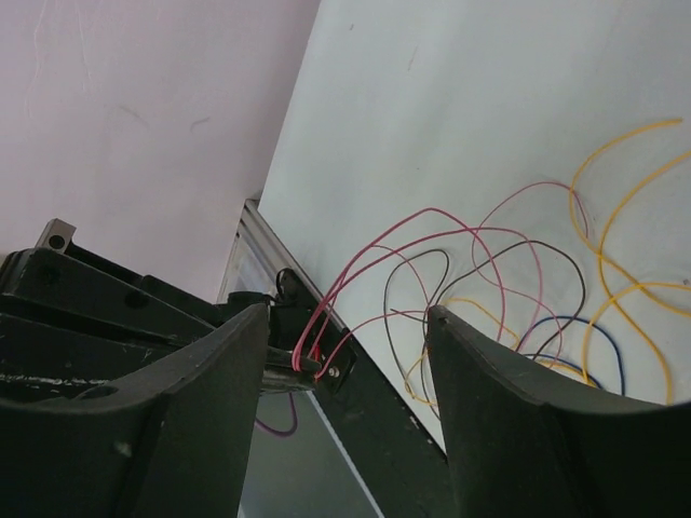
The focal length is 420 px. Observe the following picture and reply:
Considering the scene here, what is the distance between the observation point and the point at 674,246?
0.267m

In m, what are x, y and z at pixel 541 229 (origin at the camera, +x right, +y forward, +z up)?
(0.154, 0.339, 0.026)

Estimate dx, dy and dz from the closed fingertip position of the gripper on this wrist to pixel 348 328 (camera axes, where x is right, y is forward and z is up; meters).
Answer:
(-0.002, 0.389, -0.068)

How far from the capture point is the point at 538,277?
33.9cm

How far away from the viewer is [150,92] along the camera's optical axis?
2.010 feet

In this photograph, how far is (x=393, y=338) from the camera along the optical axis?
47.3 cm

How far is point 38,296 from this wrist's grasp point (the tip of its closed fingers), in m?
0.124

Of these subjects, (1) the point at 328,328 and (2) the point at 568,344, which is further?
(1) the point at 328,328

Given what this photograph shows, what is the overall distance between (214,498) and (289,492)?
631 millimetres

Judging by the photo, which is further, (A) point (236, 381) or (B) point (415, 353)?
(B) point (415, 353)

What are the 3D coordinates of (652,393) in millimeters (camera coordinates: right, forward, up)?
(199, 274, -86)

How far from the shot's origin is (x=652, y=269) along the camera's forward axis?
276 millimetres

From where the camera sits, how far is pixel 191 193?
731 mm

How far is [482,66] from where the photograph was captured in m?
0.389

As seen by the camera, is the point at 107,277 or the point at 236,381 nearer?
the point at 236,381

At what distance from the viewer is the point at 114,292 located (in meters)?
0.180

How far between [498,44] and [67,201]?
628 millimetres

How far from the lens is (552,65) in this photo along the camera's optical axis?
335 millimetres

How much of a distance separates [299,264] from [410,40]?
0.337m

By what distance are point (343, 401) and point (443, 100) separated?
14.64 inches

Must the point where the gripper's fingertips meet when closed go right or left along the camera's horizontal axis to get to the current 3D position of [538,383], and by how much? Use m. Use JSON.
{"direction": "right", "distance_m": 0.035}

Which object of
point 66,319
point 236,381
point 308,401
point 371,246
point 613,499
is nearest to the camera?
point 613,499

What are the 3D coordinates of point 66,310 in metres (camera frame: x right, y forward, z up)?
(-0.115, 0.170, -0.020)

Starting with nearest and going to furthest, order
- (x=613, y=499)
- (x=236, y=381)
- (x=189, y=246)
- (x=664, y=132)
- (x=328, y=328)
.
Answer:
(x=613, y=499) → (x=236, y=381) → (x=664, y=132) → (x=328, y=328) → (x=189, y=246)

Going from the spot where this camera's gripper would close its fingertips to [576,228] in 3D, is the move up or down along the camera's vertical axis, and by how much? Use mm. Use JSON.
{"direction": "up", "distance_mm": 42}

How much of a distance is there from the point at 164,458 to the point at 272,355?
118 millimetres

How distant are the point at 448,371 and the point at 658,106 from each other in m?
0.276
